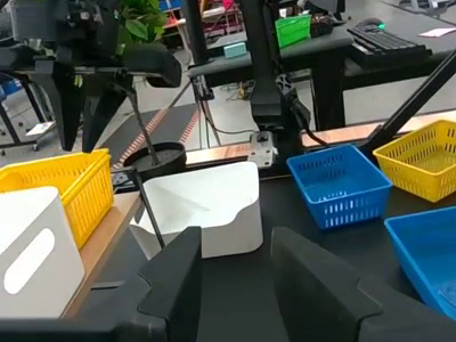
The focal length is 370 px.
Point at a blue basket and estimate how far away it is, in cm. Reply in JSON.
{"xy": [343, 185], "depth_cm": 60.1}
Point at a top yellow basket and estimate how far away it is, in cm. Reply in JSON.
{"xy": [447, 153], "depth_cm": 59.0}
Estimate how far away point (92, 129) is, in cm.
37.2
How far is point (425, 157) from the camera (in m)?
0.598
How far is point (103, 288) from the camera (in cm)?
53.0
